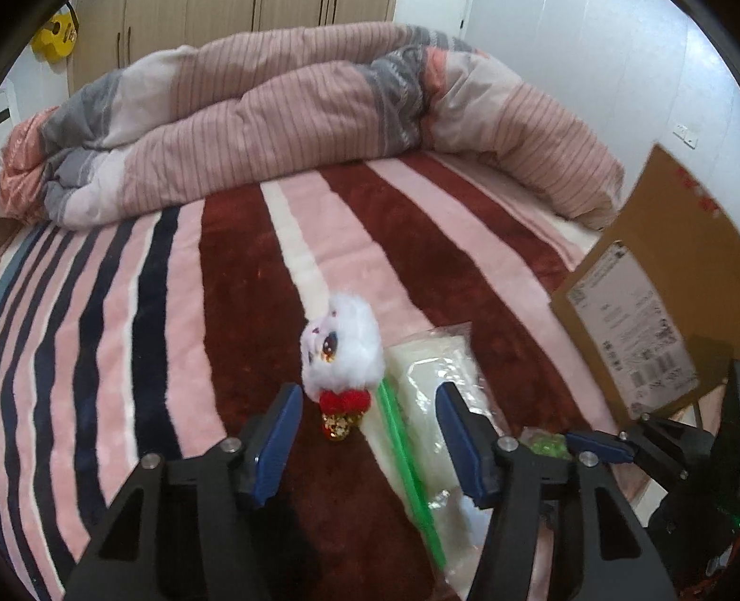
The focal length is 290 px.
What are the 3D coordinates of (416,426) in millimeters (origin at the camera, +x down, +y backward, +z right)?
(62, -132, 23)

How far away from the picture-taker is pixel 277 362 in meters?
0.174

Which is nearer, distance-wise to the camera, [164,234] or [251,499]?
[251,499]

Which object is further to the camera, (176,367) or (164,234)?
(164,234)

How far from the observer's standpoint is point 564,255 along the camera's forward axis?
0.961 feet

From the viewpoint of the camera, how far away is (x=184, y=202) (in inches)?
12.07

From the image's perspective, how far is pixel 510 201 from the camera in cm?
37.2

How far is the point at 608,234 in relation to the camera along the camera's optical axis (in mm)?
159

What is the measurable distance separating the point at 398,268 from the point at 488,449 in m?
0.179

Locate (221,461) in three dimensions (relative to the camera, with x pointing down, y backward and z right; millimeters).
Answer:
(44, -63, -41)

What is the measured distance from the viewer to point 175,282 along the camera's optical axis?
0.209 m

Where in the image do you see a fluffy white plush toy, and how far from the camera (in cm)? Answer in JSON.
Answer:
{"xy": [343, 345], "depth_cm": 13.1}

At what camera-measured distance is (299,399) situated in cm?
10.8

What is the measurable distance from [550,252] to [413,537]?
31.0 cm

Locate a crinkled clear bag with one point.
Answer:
[428,395]

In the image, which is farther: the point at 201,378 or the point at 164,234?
the point at 164,234

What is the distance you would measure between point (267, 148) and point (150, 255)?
0.193m

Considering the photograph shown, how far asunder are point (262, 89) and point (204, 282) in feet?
0.952

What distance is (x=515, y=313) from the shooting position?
221mm
